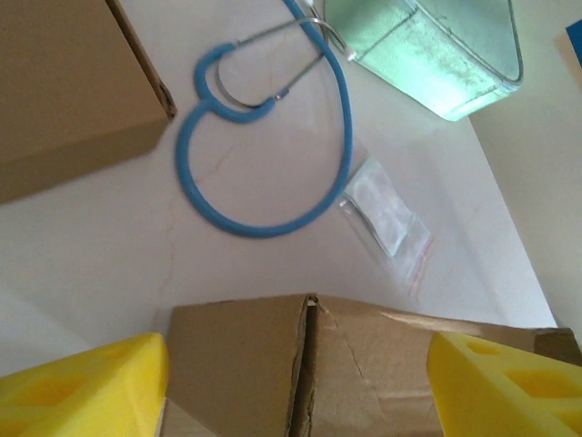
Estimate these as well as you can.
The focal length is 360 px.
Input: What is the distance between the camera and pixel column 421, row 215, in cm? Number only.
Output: 41.0
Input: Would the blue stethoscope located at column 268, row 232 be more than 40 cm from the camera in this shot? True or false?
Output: false
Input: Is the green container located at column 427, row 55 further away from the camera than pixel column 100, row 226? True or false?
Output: true
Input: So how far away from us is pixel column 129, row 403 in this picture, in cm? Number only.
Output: 7.5
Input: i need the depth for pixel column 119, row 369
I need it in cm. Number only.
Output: 7.2
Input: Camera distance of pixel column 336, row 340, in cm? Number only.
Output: 11.4
